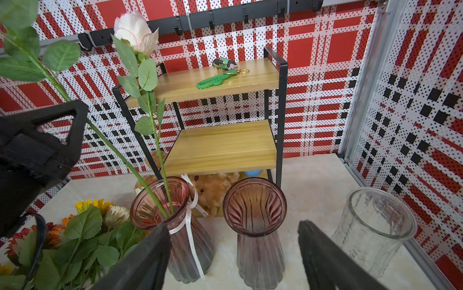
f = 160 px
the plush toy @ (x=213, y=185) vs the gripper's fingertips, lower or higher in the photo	higher
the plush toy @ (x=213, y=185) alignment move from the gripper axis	0.056 m to the left, 0.203 m down
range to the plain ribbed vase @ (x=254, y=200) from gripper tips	0.201 m
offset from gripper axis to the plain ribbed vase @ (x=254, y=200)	0.037 m to the right, 0.127 m down
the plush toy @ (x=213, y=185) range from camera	0.435 m
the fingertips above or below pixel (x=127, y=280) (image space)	above
